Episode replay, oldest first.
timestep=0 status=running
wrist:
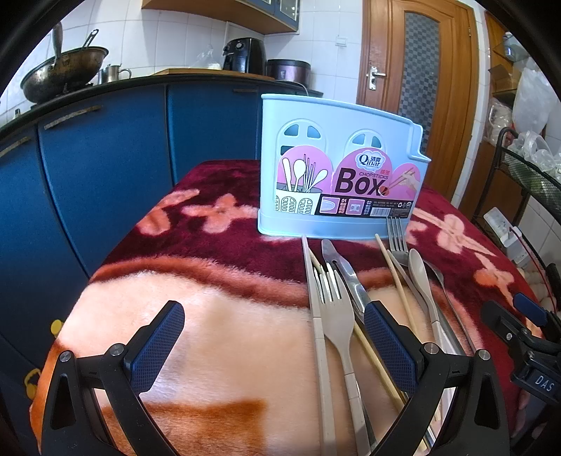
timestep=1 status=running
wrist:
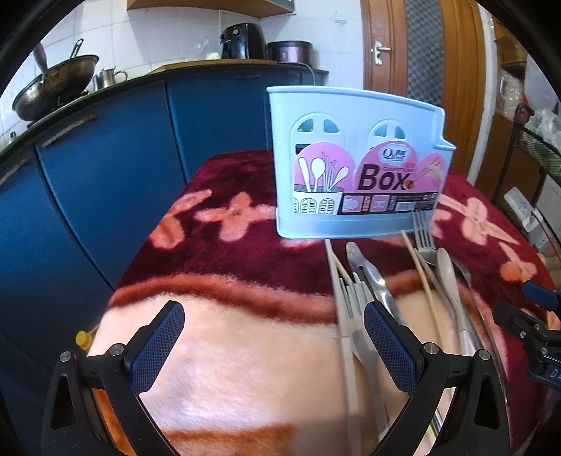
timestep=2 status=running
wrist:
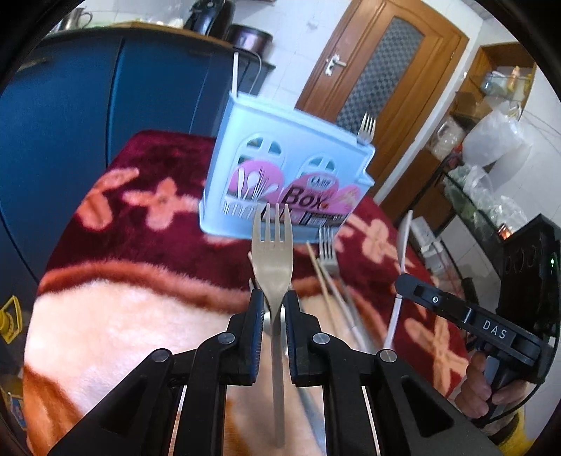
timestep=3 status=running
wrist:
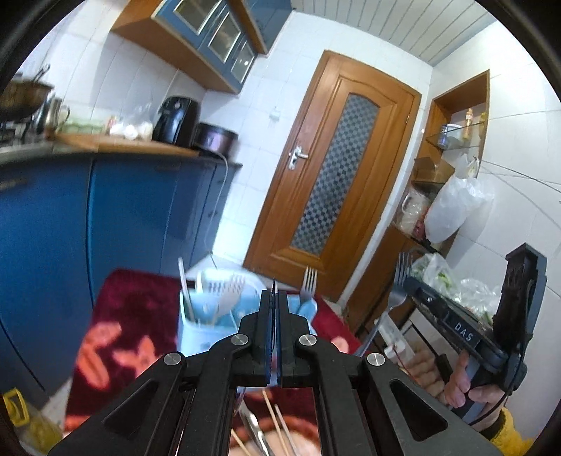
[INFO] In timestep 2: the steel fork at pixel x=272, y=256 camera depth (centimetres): 14.3
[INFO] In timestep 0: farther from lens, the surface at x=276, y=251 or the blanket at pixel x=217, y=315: surface at x=276, y=251
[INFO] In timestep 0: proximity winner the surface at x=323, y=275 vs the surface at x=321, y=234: surface at x=323, y=275
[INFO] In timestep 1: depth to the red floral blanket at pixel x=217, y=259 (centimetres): 18.7
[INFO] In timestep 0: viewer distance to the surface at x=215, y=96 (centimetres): 61.4
